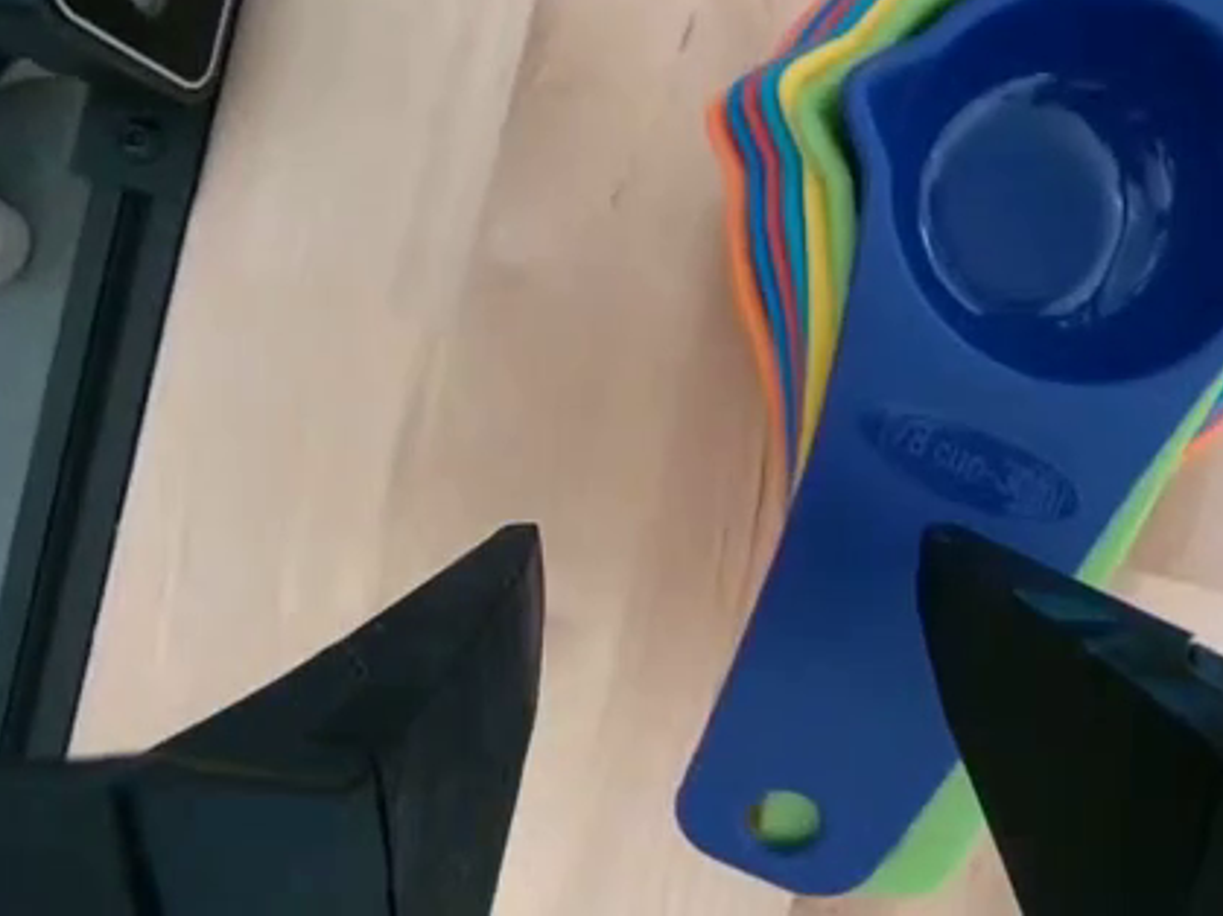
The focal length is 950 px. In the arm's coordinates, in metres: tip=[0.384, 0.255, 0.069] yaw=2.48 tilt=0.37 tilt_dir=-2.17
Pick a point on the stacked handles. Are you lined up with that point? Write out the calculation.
Stacked handles: at (865, 654)
Where the gripper would land: (719, 494)
Gap right in the image: about 0.016 m
Gap up in the image: about -0.014 m
Image right, in the arm's axes = (cos(yaw), sin(yaw)) = (cos(2.48), sin(2.48)) = (-0.789, 0.614)
Image up, in the arm's axes = (-sin(yaw), cos(yaw)) = (-0.614, -0.789)
Move = gap right * image right + gap up * image up = 0.016 * (-0.789, 0.614) + (-0.014) * (-0.614, -0.789) = (-0.004, 0.021) m
New position = tip + move = (0.384, 0.255) + (-0.004, 0.021) = (0.380, 0.276) m
Length of the move = sqrt((-0.004)^2 + 0.021^2) = 0.021 m
Lined up (within 0.02 m)? 0.021 >= 0.02, so no
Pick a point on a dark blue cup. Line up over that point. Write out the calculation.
Dark blue cup: at (1058, 158)
Where the gripper would land: (719, 494)
Gap right in the image: about 0.043 m
Gap up in the image: about 0.051 m
Image right, in the arm's axes = (cos(yaw), sin(yaw)) = (cos(2.48), sin(2.48)) = (-0.789, 0.614)
Image up, in the arm's axes = (-sin(yaw), cos(yaw)) = (-0.614, -0.789)
Move = gap right * image right + gap up * image up = 0.043 * (-0.789, 0.614) + 0.051 * (-0.614, -0.789) = (-0.065, -0.014) m
New position = tip + move = (0.384, 0.255) + (-0.065, -0.014) = (0.319, 0.241) m
Length of the move = sqrt((-0.065)^2 + (-0.014)^2) = 0.066 m
Lined up before the move (within 0.02 m)? 0.066 >= 0.02, so no
